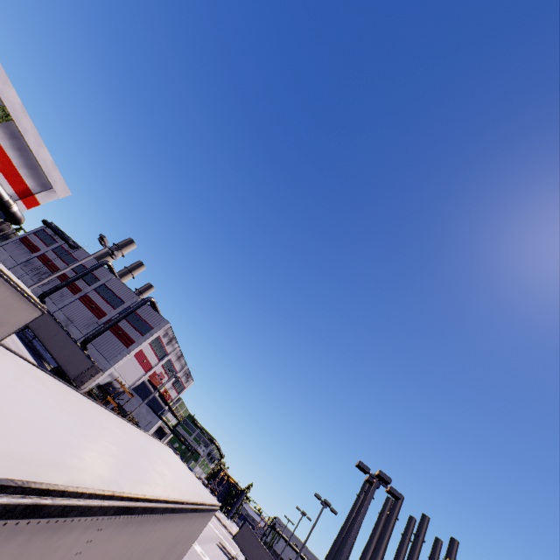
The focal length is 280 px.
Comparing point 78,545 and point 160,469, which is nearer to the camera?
point 78,545

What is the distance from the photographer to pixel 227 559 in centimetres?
3828

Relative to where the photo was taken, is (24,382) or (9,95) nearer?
(24,382)

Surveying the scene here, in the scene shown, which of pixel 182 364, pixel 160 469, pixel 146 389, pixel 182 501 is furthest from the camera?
pixel 182 364

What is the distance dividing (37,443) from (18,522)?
66cm

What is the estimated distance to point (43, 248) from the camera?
5688 centimetres

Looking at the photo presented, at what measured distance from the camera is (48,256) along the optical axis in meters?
55.3

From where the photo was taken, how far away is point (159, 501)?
4.35m

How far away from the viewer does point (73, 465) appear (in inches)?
110

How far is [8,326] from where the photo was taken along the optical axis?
1266cm

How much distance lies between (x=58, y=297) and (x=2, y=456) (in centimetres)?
5964

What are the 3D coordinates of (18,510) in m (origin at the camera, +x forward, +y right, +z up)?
(1.95, -1.82, -1.61)

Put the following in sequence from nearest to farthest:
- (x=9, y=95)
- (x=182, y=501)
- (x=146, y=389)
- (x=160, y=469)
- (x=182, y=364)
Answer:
(x=182, y=501)
(x=160, y=469)
(x=9, y=95)
(x=146, y=389)
(x=182, y=364)

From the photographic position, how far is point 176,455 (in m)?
9.98

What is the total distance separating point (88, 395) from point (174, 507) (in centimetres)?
4414

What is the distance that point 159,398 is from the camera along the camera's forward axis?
56625mm

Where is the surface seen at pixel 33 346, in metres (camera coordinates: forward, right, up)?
(37.75, -33.21, -8.91)

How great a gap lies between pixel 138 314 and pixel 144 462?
4747 centimetres

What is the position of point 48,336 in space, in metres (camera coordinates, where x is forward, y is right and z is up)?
(35.56, -29.39, -7.17)

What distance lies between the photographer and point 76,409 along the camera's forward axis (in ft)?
14.4

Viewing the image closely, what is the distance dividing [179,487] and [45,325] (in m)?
41.8

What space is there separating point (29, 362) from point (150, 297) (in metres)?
47.5

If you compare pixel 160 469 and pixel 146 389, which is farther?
pixel 146 389
